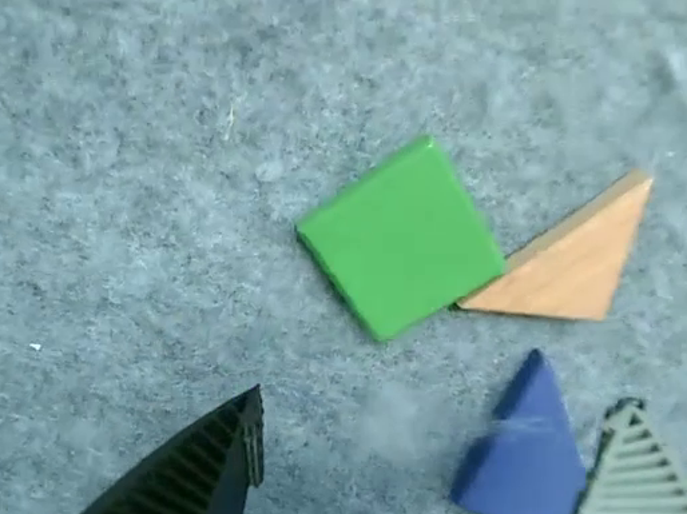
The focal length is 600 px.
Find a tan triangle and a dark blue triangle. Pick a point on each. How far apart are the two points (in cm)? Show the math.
Tan triangle: at (567, 262), depth ≈ 13.5 cm
Dark blue triangle: at (523, 455), depth ≈ 15.8 cm
Offset across the image ≈ 4.8 cm
Depth offset = 15.8 − 13.5 = 2.3 cm
Distance = √(offset across the image² + depth offset²) = √(4.8² + 2.3²) = 5.3 cm
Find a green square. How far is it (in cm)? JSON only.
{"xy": [402, 238], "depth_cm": 13.2}
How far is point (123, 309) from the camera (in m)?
0.149
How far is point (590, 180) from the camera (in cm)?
13.7
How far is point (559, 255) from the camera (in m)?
0.135
